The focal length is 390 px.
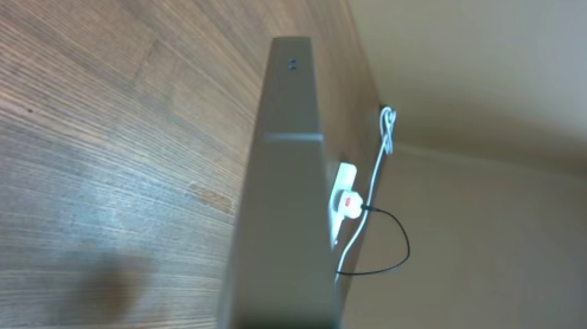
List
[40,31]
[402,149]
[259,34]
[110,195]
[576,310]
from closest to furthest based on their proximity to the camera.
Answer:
1. [40,31]
2. [110,195]
3. [259,34]
4. [576,310]
5. [402,149]

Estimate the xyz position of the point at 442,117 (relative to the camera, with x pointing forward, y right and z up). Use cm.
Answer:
(94.7, 36.5, 11.4)

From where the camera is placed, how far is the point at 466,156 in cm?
110.5

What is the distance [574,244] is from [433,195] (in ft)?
1.160

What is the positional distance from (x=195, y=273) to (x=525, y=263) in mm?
917

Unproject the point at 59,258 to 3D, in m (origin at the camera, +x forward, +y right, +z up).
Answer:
(0.255, -0.159, -0.064)

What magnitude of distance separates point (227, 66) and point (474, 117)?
70.5 cm

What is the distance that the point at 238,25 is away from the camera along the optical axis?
1.264 feet

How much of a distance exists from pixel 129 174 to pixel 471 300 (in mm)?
978

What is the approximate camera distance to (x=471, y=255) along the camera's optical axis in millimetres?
1026

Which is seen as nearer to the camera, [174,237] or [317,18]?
[174,237]

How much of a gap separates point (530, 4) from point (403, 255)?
2.409 ft

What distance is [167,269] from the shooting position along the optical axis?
36.0 centimetres

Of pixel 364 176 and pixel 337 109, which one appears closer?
pixel 337 109

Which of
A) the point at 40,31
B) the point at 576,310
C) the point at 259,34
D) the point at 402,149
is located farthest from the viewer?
the point at 402,149

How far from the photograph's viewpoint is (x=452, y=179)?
1.101 m

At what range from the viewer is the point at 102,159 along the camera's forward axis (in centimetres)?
27.2

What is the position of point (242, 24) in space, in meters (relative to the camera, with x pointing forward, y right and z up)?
(0.391, -0.052, 0.142)

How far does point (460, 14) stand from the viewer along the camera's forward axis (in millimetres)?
586

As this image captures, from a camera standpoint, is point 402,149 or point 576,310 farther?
point 402,149

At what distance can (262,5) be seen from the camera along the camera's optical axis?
0.415 m

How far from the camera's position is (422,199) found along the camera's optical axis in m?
1.114

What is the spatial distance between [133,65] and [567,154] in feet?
3.320
